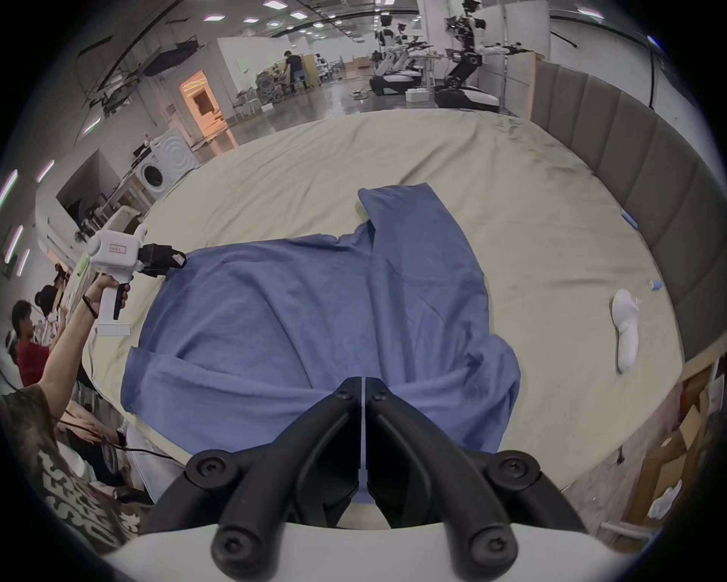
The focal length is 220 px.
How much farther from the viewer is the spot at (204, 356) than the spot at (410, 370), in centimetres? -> About 4.3 cm
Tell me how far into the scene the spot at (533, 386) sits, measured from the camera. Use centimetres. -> About 17.8 cm
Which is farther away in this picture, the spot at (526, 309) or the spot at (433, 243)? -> The spot at (433, 243)
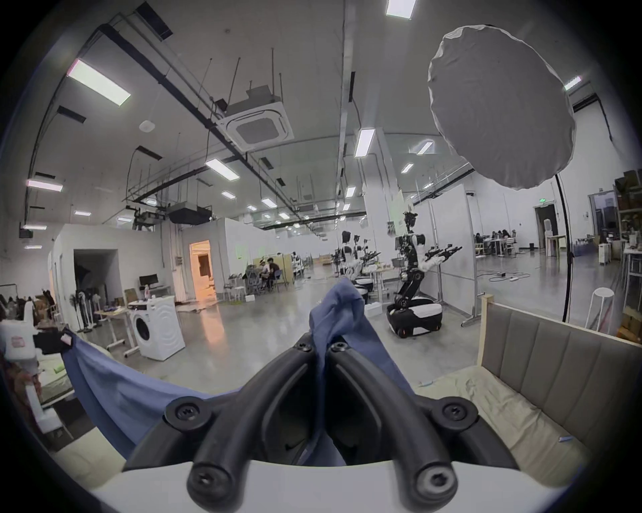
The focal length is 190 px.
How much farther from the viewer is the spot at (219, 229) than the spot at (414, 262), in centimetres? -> About 454.6 cm
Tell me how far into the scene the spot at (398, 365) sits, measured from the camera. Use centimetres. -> About 159.5 cm
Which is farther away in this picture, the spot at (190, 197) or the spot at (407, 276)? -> The spot at (190, 197)
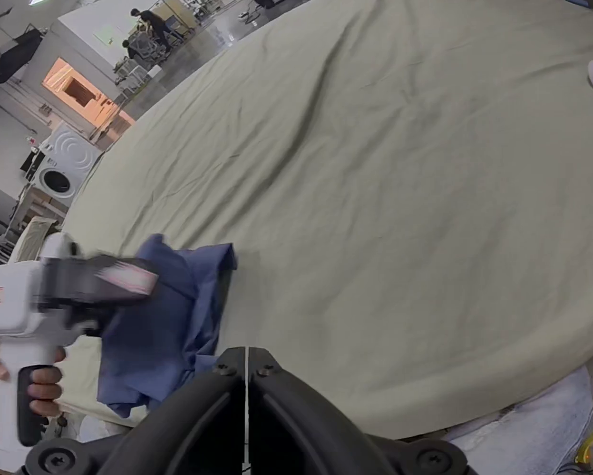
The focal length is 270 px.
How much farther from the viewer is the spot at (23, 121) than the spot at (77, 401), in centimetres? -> About 404.2 cm
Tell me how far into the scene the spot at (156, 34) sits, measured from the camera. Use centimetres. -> About 473.5 cm
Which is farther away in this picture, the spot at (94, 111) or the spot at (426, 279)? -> The spot at (94, 111)
